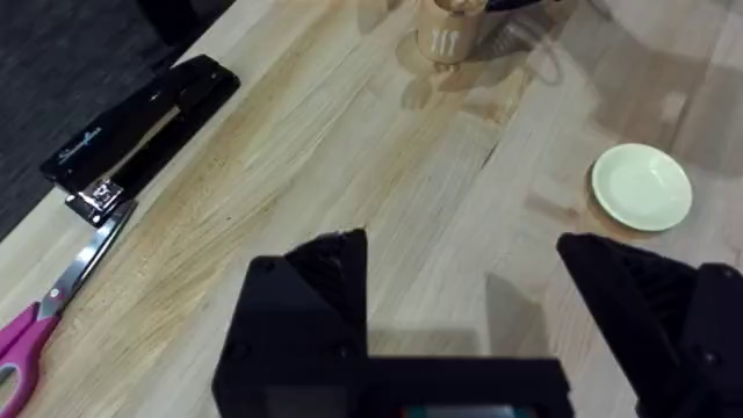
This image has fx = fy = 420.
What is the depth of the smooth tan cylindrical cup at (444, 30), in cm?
38.6
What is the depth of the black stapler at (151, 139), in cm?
34.2
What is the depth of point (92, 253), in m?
0.346
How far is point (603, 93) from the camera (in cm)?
40.1
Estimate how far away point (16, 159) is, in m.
1.367
